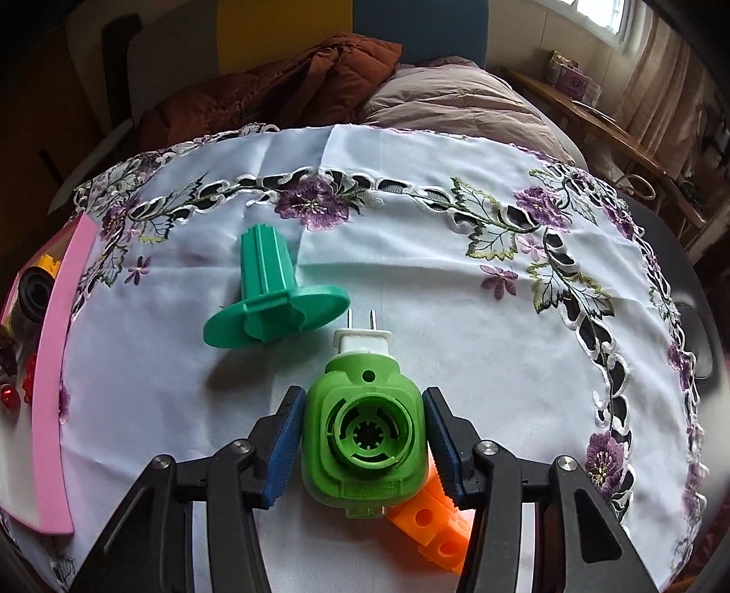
the orange block at (434,524) range from camera: 9.0 cm.
the embroidered white tablecloth at (410,283) z-depth: 16.9 cm.
the point at (477,396) range from camera: 13.9 cm.
depth of the point at (542,189): 22.6 cm.
the point at (225,181) distance from lens: 21.4 cm.
range to the point at (474,279): 17.1 cm.
